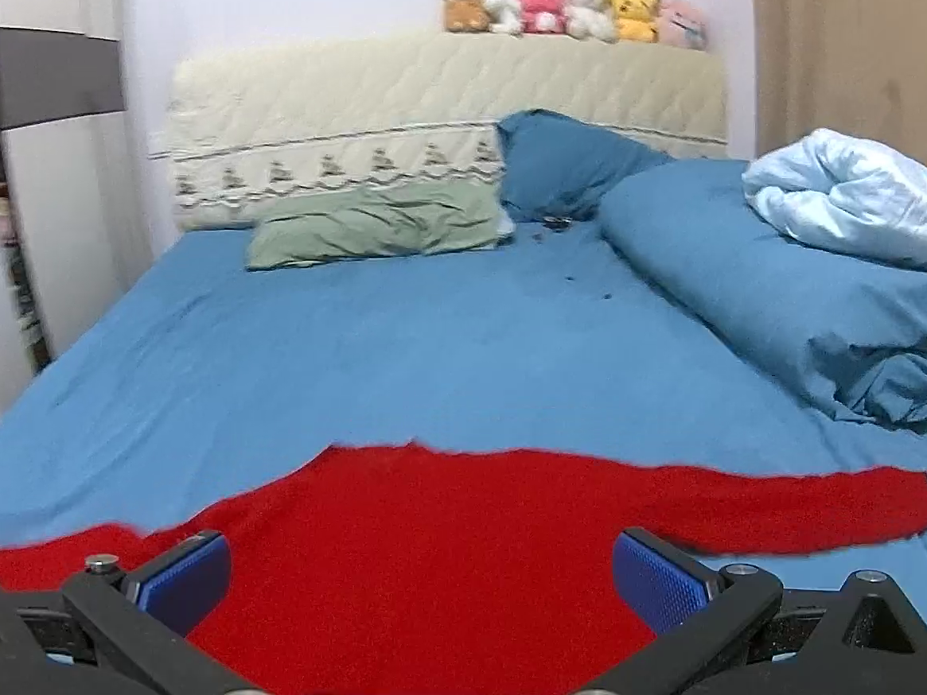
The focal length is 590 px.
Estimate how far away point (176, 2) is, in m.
1.412
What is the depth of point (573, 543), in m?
0.506
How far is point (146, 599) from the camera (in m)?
0.094
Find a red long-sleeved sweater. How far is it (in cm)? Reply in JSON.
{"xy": [429, 549], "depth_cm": 51.1}
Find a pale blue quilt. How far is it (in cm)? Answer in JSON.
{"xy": [874, 207], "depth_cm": 58.5}
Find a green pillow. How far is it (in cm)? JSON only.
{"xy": [381, 231], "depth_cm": 134.1}
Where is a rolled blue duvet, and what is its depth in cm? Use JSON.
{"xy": [811, 310], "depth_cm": 63.0}
